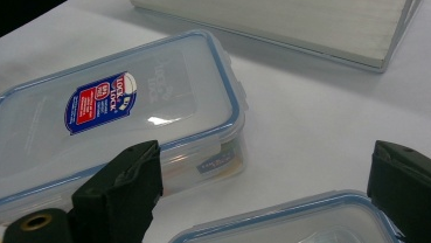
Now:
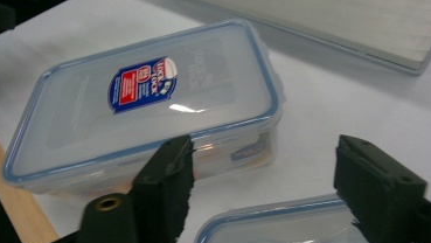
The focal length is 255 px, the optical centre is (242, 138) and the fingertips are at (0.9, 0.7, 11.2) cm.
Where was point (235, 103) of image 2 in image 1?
[196, 114]
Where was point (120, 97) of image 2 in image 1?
[78, 116]
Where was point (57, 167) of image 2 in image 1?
[10, 196]
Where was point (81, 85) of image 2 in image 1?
[36, 108]
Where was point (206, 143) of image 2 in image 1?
[168, 157]
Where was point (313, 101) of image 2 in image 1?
[282, 105]
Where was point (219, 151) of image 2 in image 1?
[182, 164]
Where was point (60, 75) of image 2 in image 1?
[15, 98]
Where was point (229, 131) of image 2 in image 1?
[191, 143]
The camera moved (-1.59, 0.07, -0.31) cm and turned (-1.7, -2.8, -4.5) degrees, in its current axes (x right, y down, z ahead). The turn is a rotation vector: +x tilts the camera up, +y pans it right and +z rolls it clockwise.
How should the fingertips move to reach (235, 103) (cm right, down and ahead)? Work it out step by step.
In image 1: (196, 114)
Lens distortion: small
Corrected for the turn = (196, 114) rotated by (1.7, 2.8, 4.5) degrees = (211, 104)
Parallax in x = 211 - 235 = -24 px
Pixels from centre = 211 - 242 = -31 px
Depth = (focal length * move right - pixels from centre * move ahead) / parallax = (255 * (-1.59) - (-31) * (-0.31)) / (-24) = (-405.45 - 9.61) / (-24) = -415.06 / (-24) = 17.3 cm
Right of the camera = (x - centre x) * depth / focal length = (235 - 242) * 17.3 / 255 = -0.5 cm
Down from the camera = (y - centre y) * depth / focal length = (103 - 138) * 17.3 / 255 = -2.4 cm
Offset = (right, down, depth) - fingertips = (-0.5, -2.4, 17.3) - (0.9, 0.7, 11.2) = (-1.4, -3.1, 6.1) cm
Would the fingertips close on that exact spot? no
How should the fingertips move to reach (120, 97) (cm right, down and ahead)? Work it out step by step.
In image 1: (78, 116)
Lens distortion: small
Corrected for the turn = (78, 116) rotated by (1.7, 2.8, 4.5) degrees = (97, 97)
Parallax in x = 97 - 120 = -23 px
Pixels from centre = 97 - 242 = -145 px
Depth = (focal length * move right - pixels from centre * move ahead) / parallax = (255 * (-1.59) - (-145) * (-0.31)) / (-23) = (-405.45 - 44.95) / (-23) = -450.4 / (-23) = 19.6 cm
Right of the camera = (x - centre x) * depth / focal length = (120 - 242) * 19.6 / 255 = -9.4 cm
Down from the camera = (y - centre y) * depth / focal length = (97 - 138) * 19.6 / 255 = -3.2 cm
Offset = (right, down, depth) - fingertips = (-9.4, -3.2, 19.6) - (0.9, 0.7, 11.2) = (-10.3, -3.9, 8.4) cm
Would the fingertips close on that exact spot? no
